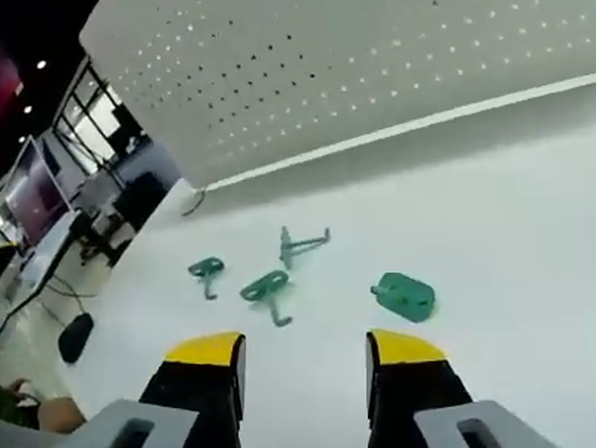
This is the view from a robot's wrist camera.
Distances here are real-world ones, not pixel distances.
For the log: distance between the point at (108,212) and the point at (83,131)? Approx. 2.051 m.
how far away is the point at (451,37) from the camera in this shot Approx. 0.235 m.
What's the range from the camera to the point at (108,212)? Approx. 4.322 m.
Give me the depth of the point at (333,212). Approx. 0.305 m.
Work out which of the point at (112,139) and the point at (177,46) is closer to the camera. The point at (177,46).
